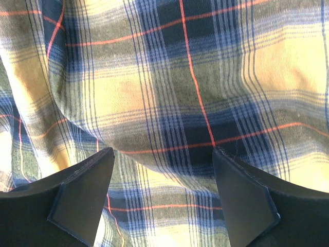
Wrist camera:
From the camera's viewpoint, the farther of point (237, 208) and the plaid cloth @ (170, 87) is the plaid cloth @ (170, 87).
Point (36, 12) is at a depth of 6 inches.
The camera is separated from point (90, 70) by 7 inches.
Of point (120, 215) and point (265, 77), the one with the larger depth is point (120, 215).
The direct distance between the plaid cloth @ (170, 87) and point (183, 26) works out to 2 inches.
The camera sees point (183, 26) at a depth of 6 inches.
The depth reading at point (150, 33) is 6 inches.
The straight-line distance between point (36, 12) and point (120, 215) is 8 inches.
